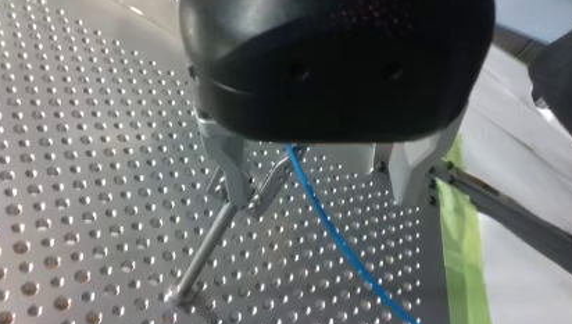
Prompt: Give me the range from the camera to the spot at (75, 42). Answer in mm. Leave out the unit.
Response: 404

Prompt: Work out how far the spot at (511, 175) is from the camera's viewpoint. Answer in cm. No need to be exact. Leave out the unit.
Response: 63

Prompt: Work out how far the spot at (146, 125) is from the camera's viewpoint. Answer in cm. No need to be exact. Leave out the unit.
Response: 37

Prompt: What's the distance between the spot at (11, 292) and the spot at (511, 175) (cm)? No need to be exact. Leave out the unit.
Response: 63

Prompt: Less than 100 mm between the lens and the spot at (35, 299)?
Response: No.

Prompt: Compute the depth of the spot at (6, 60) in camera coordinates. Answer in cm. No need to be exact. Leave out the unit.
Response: 35

